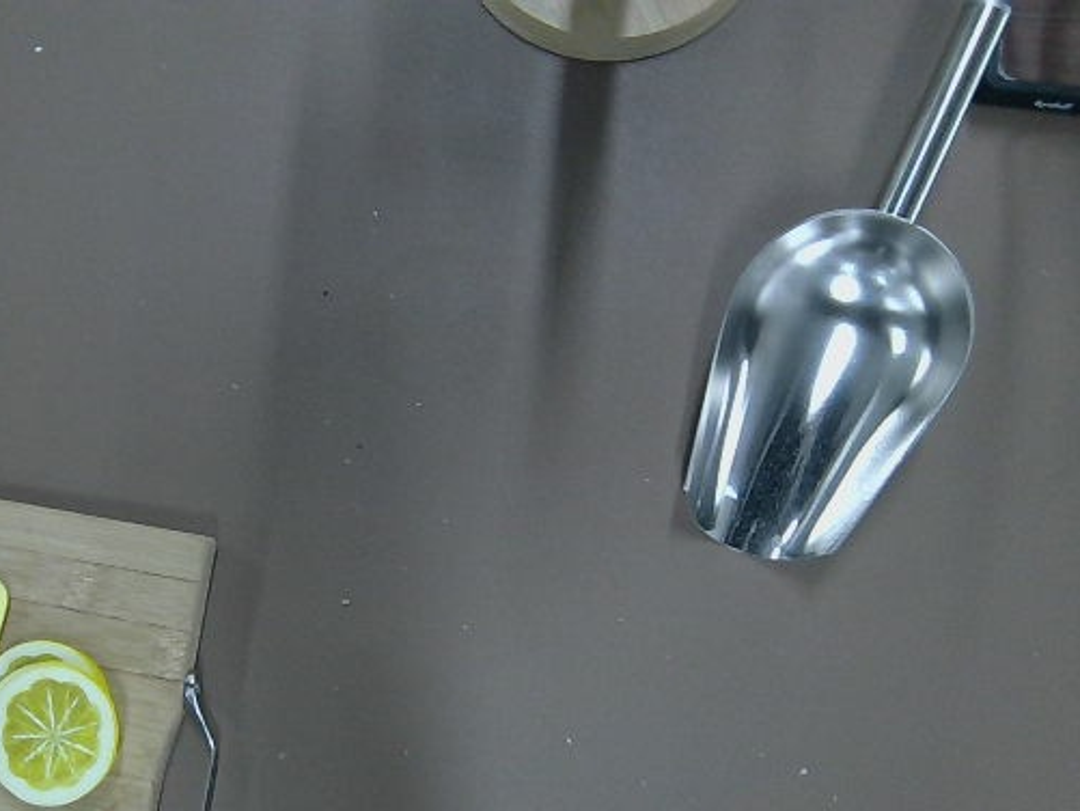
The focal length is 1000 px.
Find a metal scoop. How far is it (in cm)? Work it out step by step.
Position in the image: (843, 346)
Edges: (796, 228), (968, 343)
Span in the image = √((968 − 796)² + (343 − 228)²) = 207 px
Physical span ≈ 8.3 cm
Depth = focal length × physical span ÷ span in the image = 1000 × 8.3 ÷ 207 = 40.1 cm
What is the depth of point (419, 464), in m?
0.46
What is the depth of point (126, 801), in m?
0.44
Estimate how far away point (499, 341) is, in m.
0.46
